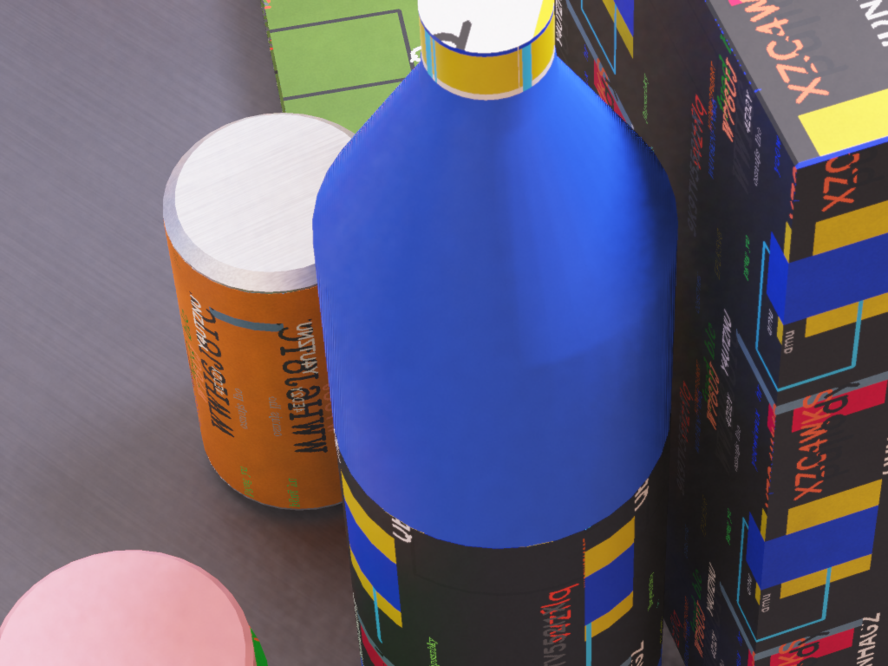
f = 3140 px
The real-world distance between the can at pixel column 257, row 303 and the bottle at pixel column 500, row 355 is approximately 17.9 centimetres.
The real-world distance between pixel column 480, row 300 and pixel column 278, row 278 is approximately 17.5 centimetres.
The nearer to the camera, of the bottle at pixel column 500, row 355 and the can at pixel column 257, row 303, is the bottle.
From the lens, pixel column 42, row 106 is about 108.6 centimetres away.
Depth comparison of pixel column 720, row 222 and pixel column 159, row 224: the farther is pixel column 159, row 224.
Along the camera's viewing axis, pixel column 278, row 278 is 88.6 centimetres out.
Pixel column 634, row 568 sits 82.8 centimetres from the camera.
